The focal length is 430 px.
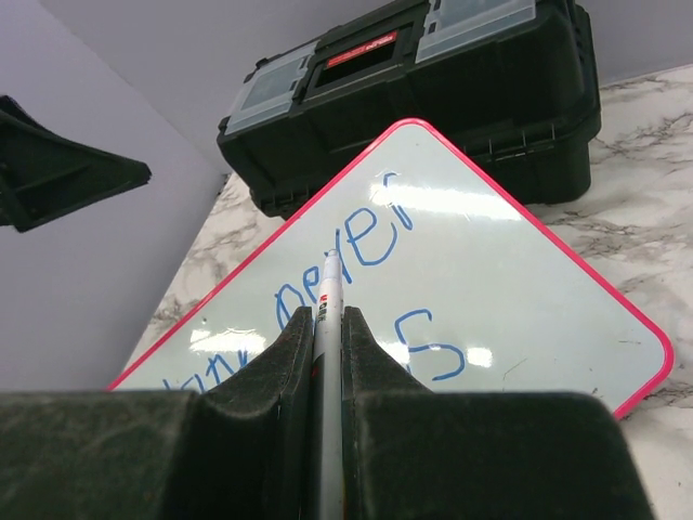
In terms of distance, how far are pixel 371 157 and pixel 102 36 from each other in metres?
0.627

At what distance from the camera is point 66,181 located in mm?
276

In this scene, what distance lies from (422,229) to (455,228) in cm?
2.8

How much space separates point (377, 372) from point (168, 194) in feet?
2.884

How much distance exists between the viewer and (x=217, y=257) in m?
0.771

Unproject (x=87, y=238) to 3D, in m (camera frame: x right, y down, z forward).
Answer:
(-0.458, -0.041, 0.735)

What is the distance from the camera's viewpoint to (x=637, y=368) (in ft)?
1.023

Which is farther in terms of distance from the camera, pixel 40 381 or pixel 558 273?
pixel 40 381

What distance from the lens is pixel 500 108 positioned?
382 mm

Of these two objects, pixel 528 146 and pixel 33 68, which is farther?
pixel 33 68

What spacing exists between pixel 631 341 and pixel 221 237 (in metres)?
0.672

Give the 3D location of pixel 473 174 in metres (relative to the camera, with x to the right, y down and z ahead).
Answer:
(0.108, -0.076, 0.370)

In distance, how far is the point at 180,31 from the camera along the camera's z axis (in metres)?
0.669

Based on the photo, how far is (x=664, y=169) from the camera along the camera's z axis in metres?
0.429

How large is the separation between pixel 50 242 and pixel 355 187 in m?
0.580

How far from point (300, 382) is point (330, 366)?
3.0 centimetres

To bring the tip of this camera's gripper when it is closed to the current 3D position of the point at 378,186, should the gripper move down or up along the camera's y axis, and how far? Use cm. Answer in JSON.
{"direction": "up", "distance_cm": 8.8}

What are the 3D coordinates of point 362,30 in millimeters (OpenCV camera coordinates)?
(15, -265, 483)

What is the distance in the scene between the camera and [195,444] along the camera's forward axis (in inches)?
1.23

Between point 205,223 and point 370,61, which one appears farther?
point 205,223

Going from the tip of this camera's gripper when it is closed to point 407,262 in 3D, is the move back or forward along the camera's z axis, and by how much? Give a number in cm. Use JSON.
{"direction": "forward", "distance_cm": 22.0}

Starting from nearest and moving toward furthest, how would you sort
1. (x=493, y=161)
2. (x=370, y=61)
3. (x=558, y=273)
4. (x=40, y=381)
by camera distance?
(x=558, y=273) → (x=493, y=161) → (x=370, y=61) → (x=40, y=381)

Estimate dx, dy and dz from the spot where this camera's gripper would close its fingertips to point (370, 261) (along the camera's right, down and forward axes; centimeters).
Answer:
(2.5, -2.0, 22.4)

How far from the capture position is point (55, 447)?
0.031 meters

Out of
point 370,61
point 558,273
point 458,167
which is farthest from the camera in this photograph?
point 370,61

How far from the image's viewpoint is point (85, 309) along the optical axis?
28.62 inches

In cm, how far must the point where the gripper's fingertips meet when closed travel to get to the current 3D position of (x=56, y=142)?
23.9
